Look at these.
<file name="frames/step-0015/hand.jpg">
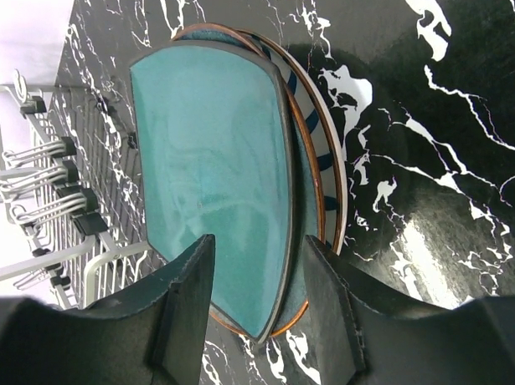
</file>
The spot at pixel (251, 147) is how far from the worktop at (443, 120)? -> 0.098 m
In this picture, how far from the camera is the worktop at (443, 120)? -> 0.162 m
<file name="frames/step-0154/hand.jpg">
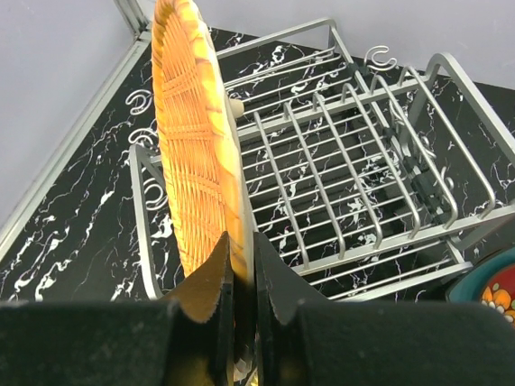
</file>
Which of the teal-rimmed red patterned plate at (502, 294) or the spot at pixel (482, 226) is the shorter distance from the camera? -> the spot at pixel (482, 226)
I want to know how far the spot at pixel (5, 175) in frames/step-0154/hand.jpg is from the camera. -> 0.620 m
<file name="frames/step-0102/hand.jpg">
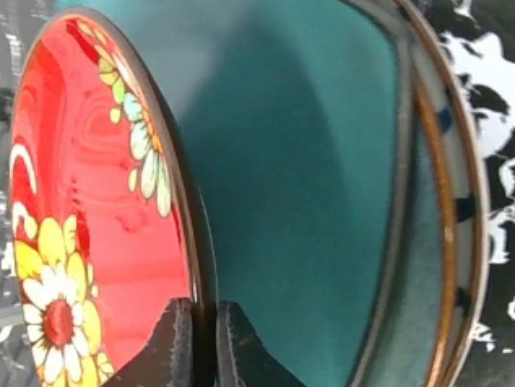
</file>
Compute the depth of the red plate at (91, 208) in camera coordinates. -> 0.210 m
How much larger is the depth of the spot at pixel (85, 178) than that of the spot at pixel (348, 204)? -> 0.037 m
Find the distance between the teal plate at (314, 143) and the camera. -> 0.179 m
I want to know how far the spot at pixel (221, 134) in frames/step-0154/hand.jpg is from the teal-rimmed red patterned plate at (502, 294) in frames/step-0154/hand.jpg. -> 0.424 m
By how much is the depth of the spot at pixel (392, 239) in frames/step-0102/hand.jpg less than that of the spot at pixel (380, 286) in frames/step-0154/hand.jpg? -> 0.306 m
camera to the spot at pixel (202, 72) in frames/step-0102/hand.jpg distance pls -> 0.203 m
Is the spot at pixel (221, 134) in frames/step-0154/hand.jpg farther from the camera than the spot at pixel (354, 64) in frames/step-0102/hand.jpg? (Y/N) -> N
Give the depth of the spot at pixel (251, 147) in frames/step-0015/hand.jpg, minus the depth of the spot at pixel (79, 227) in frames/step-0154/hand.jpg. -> -0.391 m
